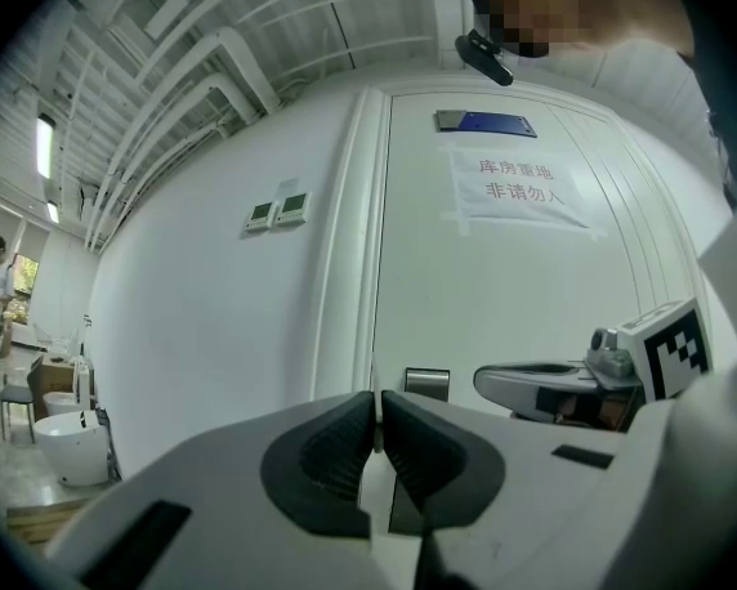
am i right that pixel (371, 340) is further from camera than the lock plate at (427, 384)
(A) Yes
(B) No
(A)
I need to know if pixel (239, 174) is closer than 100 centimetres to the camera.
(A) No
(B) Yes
(B)
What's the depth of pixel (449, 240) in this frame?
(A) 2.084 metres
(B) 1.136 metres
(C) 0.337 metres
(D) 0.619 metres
(C)
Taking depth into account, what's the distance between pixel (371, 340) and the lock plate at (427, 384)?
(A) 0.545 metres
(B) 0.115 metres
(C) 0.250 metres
(B)
